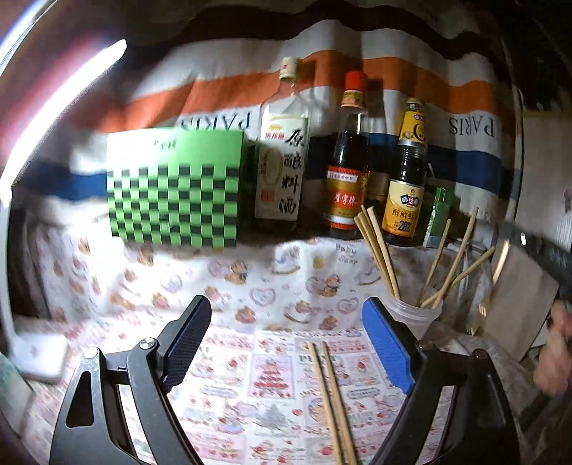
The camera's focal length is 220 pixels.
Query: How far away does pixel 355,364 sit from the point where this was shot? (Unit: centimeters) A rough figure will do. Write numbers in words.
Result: Twenty-six centimetres
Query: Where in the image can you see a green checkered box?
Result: 175,186
